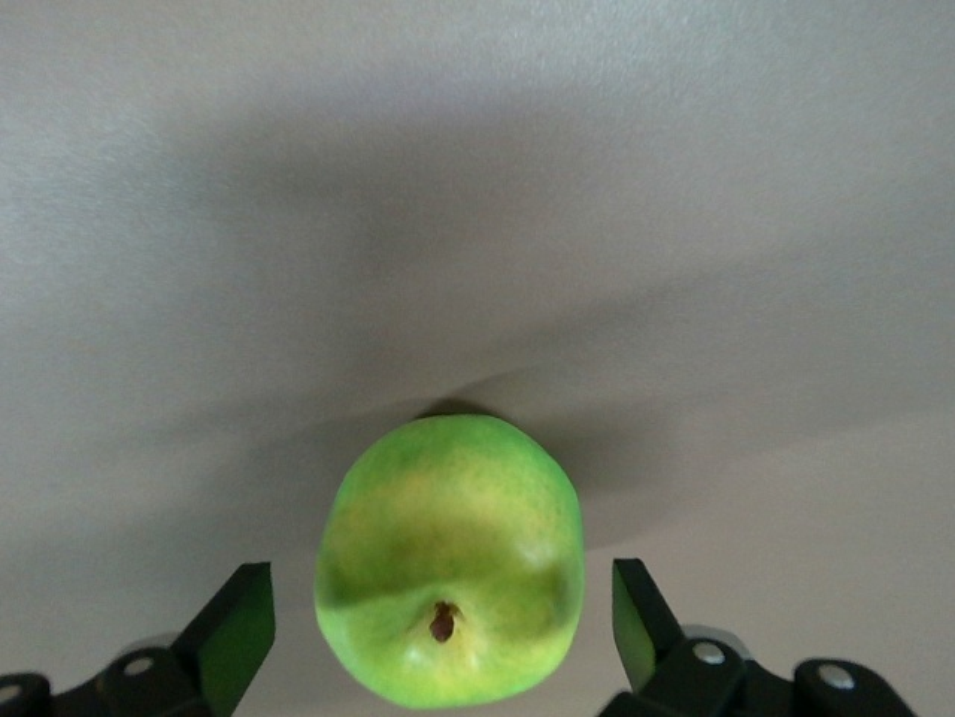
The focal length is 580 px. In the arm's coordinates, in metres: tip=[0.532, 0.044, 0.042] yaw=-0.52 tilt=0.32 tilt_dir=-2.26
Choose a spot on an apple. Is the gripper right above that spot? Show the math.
Apple: pixel (449, 574)
Where the gripper would land: (443, 571)
Error right in the image ≈ 0.004 m
Error up in the image ≈ 0.015 m
Image right, in the arm's axes = (cos(yaw), sin(yaw)) = (cos(-0.52), sin(-0.52)) = (0.868, -0.497)
Image up, in the arm's axes = (-sin(yaw), cos(yaw)) = (0.497, 0.868)
Move = error right × image right + error up × image up = 0.004 × (0.868, -0.497) + 0.015 × (0.497, 0.868) = (0.011, 0.011) m
New position = tip + move = (0.532, 0.044) + (0.011, 0.011) = (0.543, 0.055) m
Distance to move = √(0.011² + 0.011²) = 0.016 m
Lined up (within 0.02 m)? 0.016 < 0.02, so yes
